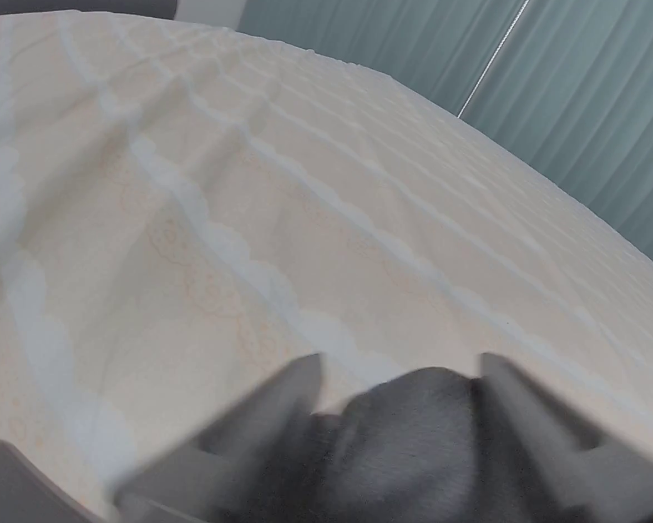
- the spot at pixel [626, 172] z distance from camera: 79 centimetres
- the spot at pixel [133, 181] camera distance: 12 centimetres
- sensor-to-spot at pixel [332, 104] distance: 33 centimetres
- less depth (the spot at pixel [597, 191] vs the spot at pixel [209, 352]): the spot at pixel [209, 352]
- deeper of the spot at pixel [171, 303] and the spot at pixel [560, 356]: the spot at pixel [560, 356]
